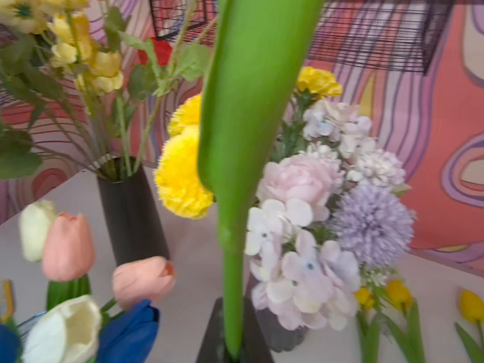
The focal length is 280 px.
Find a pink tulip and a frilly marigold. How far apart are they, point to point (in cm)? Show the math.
Pink tulip: at (69, 251), depth ≈ 19.7 cm
Frilly marigold: at (185, 197), depth ≈ 21.4 cm
Difference across the image ≈ 8.6 cm
Depth difference = 21.4 - 19.7 = 1.7 cm
Total distance = sqrt(difference across the image^2 + depth difference^2) = sqrt(8.6^2 + 1.7^2) = 8.8 cm
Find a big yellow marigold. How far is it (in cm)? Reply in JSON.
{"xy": [317, 80], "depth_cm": 32.9}
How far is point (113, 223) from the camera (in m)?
0.455
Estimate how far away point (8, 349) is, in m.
0.158
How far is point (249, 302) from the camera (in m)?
0.089
